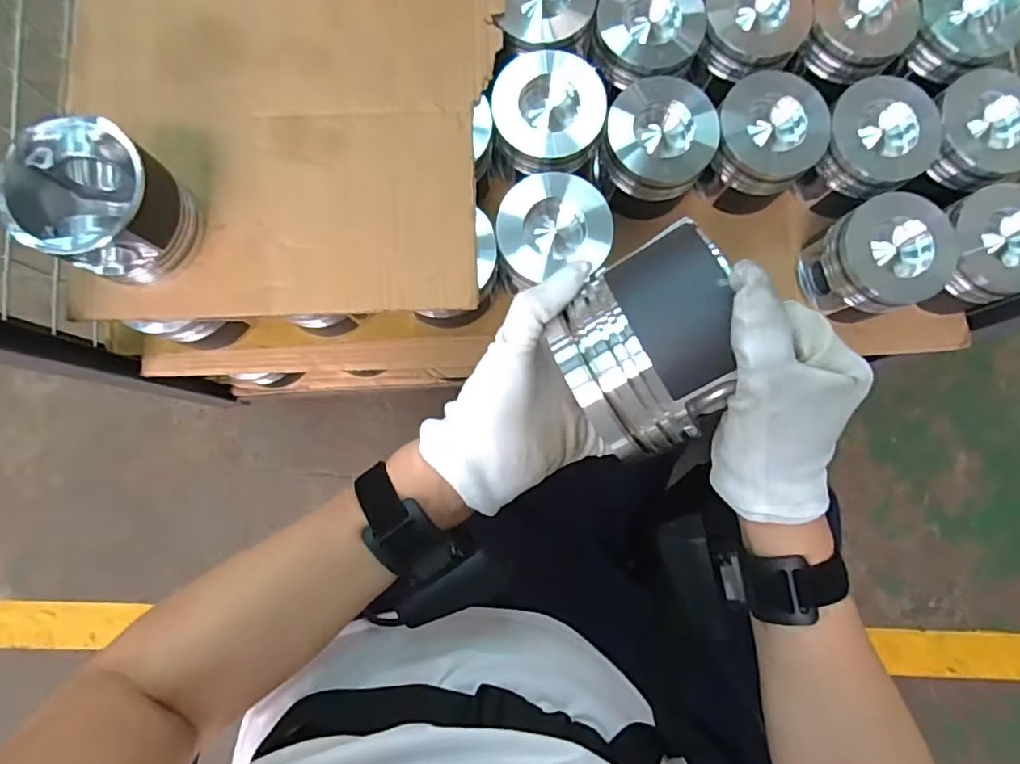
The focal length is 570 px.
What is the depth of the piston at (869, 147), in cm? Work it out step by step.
Edges: (899, 77), (834, 219)
True span ≈ 16.8 cm
Span in pixels = √((899 - 834)² + (219 - 77)²) = 156 px
Distance = focal length · true span / span in pixels = 570 · 16.8 / 156 = 61.4 cm
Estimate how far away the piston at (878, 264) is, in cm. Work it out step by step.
Edges: (799, 256), (958, 256)
True span ≈ 17.2 cm
Span in pixels = 958 - 799 = 159 px
Distance = focal length · true span / span in pixels = 570 · 17.2 / 159 = 61.7 cm
